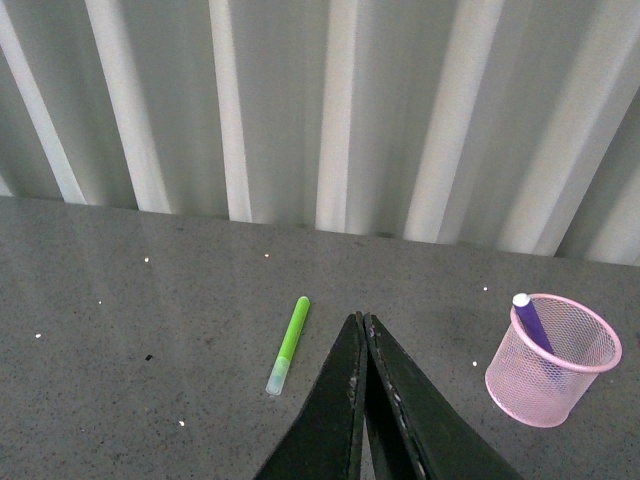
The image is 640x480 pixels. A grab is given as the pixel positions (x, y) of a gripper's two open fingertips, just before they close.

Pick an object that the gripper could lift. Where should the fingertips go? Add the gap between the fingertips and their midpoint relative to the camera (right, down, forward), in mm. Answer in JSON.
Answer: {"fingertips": [[276, 339], [306, 344]], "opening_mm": 35, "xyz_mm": [-32, 107, 447]}

